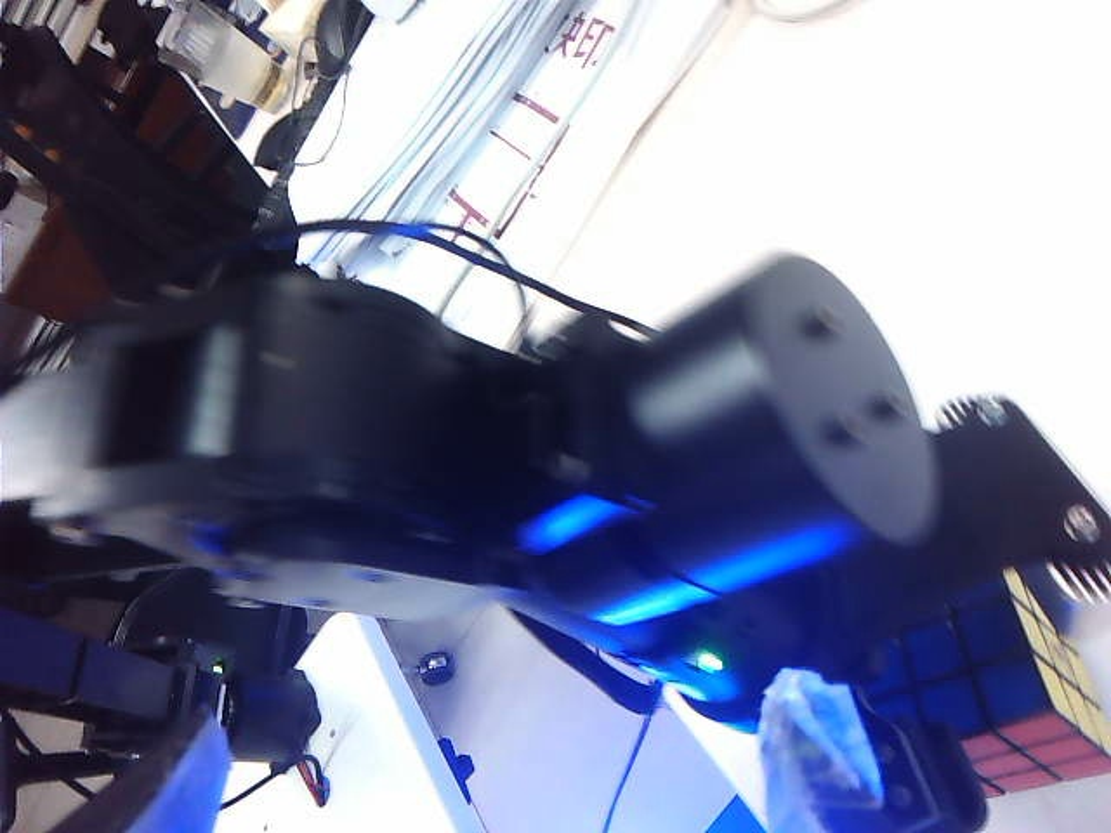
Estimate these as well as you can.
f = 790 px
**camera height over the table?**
35.2 centimetres

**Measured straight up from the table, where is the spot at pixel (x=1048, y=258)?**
0.0 centimetres

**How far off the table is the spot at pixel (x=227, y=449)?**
29.5 centimetres

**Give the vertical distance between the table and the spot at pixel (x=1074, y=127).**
0.0 centimetres

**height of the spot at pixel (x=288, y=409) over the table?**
28.8 centimetres

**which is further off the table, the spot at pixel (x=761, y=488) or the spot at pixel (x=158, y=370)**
the spot at pixel (x=158, y=370)

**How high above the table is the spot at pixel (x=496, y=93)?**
4.3 centimetres

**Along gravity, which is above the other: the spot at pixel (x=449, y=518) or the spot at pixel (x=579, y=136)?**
the spot at pixel (x=449, y=518)

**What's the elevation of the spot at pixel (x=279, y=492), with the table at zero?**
28.7 centimetres

